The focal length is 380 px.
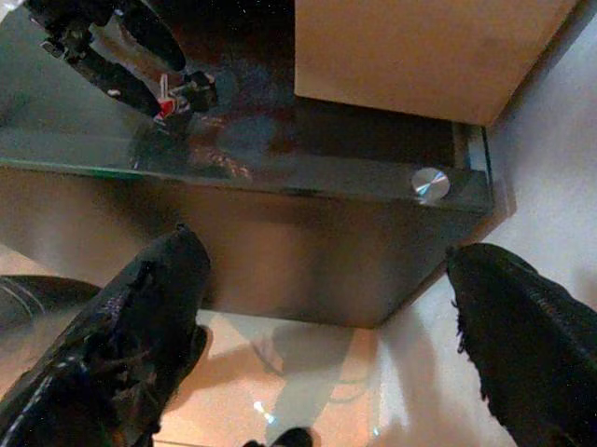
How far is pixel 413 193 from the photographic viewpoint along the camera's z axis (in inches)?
11.34

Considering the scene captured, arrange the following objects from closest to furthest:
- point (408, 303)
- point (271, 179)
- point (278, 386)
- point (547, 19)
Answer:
1. point (547, 19)
2. point (271, 179)
3. point (408, 303)
4. point (278, 386)

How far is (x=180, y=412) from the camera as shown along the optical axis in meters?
0.71

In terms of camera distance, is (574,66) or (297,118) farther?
(297,118)

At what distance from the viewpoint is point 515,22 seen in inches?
8.75

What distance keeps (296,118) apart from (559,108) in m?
0.18

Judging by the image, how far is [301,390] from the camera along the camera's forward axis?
2.346ft

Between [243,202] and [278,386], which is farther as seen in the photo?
[278,386]

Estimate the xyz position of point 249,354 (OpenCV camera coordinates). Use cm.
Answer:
(-9.7, 26.7, 74.5)

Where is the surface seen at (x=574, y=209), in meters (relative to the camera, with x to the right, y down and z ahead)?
(0.155, -0.006, 0.211)

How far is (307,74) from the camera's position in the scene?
29.1 cm

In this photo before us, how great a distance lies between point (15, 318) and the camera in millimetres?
281

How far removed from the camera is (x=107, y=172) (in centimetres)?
31.4

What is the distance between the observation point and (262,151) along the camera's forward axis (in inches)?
12.12

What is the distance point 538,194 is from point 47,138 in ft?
1.26

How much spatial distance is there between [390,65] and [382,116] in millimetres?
55

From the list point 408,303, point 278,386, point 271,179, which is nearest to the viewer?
point 271,179

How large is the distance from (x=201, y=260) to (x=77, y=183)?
0.981ft

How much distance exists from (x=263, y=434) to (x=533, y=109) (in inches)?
26.52

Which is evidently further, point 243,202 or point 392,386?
point 392,386

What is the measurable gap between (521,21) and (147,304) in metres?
0.26

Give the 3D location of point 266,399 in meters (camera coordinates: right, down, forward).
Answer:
(-0.061, 0.342, 0.711)

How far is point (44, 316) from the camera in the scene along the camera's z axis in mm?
305
